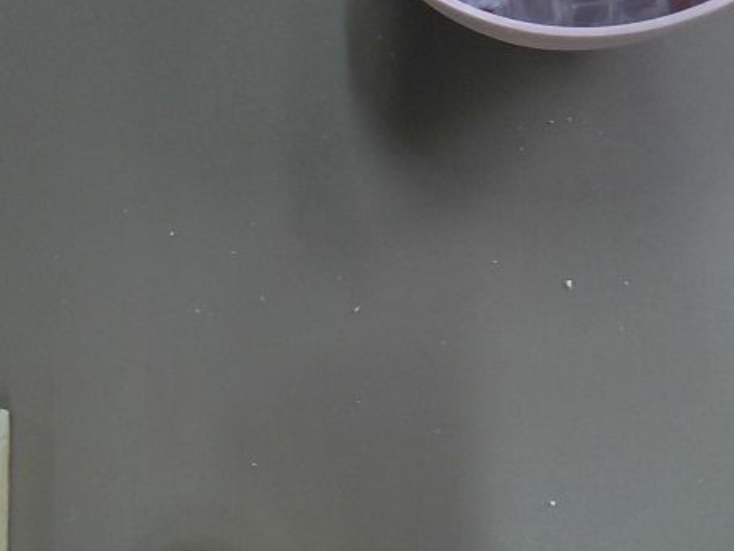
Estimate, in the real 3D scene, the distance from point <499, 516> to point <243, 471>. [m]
0.123 m

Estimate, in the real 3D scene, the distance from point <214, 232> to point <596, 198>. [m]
0.181 m

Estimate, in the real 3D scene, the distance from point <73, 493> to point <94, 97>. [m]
0.195 m

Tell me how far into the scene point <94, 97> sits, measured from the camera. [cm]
37.5 cm

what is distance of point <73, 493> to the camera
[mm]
375 mm

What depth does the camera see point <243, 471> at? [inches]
14.2 in

